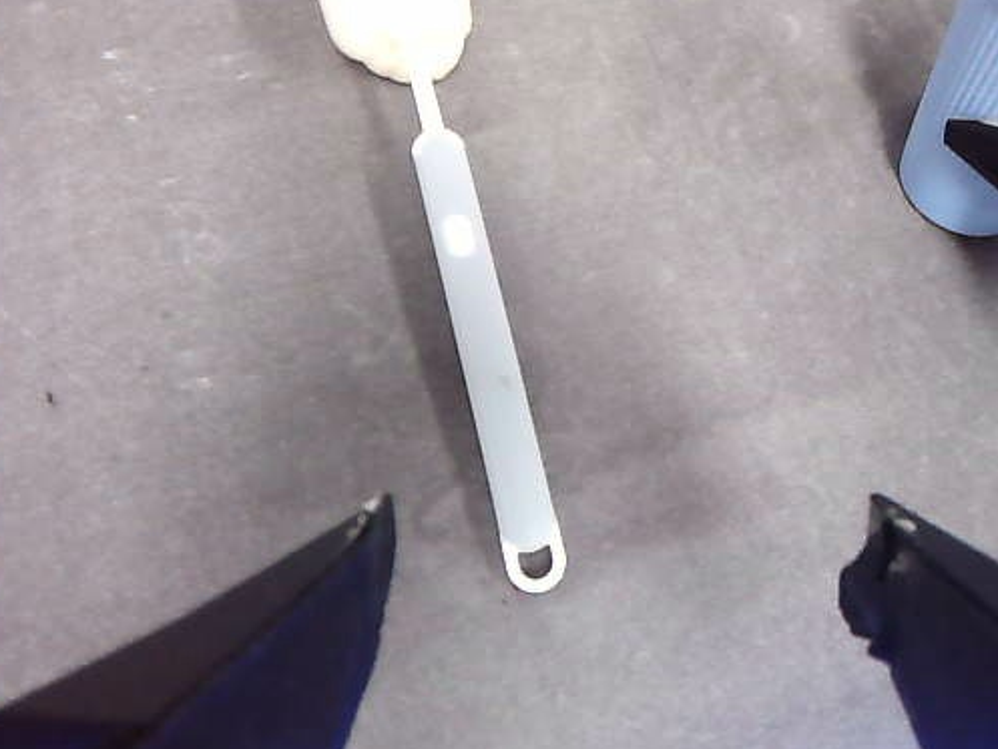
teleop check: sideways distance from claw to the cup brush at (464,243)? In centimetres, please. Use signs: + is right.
-5.9

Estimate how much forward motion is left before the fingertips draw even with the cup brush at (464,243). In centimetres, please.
20.7

